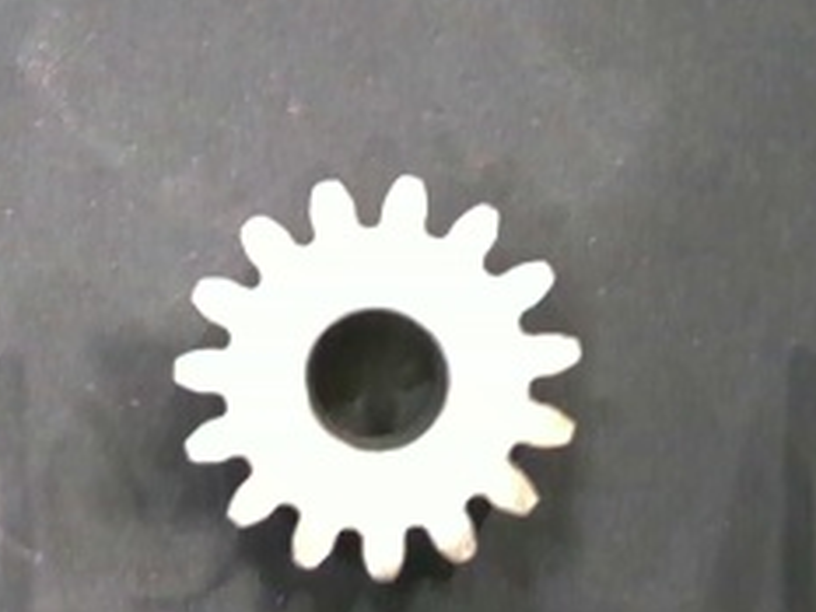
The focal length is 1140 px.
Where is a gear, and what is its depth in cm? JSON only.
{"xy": [376, 368], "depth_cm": 14.2}
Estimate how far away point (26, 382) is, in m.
0.146
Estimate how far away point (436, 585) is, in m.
0.145
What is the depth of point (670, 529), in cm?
14.3
